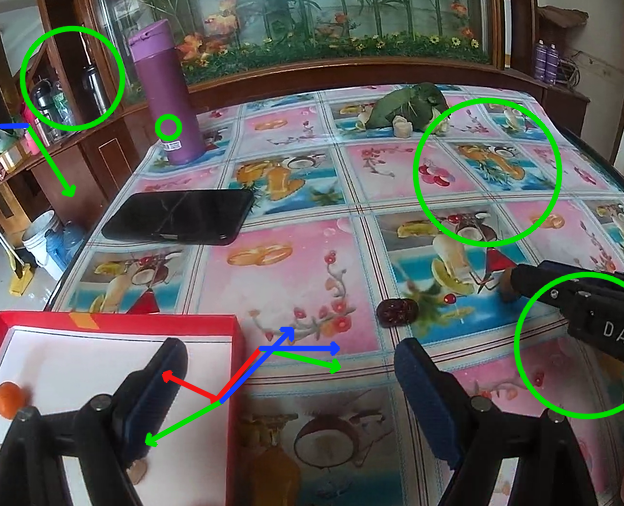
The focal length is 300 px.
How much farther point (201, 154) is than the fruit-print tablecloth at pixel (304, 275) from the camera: one hundred eighty-six millimetres.
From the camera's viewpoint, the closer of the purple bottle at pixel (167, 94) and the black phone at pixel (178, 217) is the black phone.
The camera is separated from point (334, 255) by two hundred twenty-seven millimetres.
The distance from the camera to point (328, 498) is one hundred nine millimetres.
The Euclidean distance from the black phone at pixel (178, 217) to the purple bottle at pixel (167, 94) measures two hundred millimetres.
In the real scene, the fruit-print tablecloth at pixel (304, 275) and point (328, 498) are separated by one hundred fifty-one millimetres, point to point.
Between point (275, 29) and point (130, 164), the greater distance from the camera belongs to point (130, 164).
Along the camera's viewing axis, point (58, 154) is nine hundred forty-four millimetres out.
